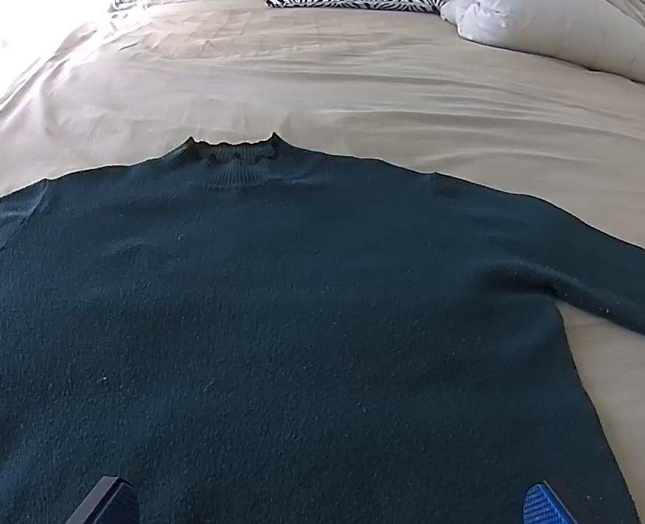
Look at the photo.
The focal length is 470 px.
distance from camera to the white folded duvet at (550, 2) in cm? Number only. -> 93.6
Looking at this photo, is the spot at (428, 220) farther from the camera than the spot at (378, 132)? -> no
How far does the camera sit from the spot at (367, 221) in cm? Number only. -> 37.8
